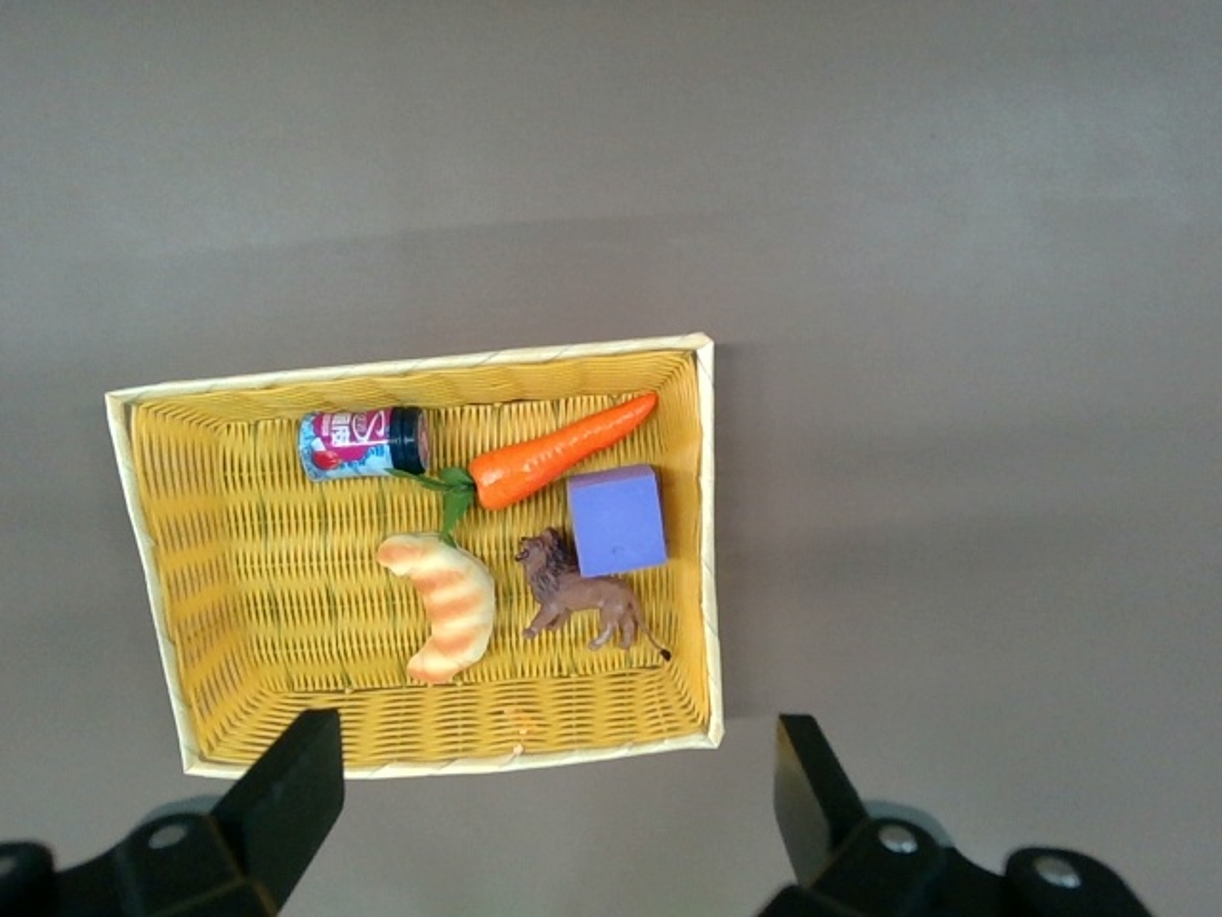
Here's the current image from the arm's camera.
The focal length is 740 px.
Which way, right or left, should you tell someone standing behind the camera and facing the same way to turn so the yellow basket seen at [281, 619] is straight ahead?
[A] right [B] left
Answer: [B]
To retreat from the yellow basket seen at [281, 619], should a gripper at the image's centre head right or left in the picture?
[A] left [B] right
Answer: [B]
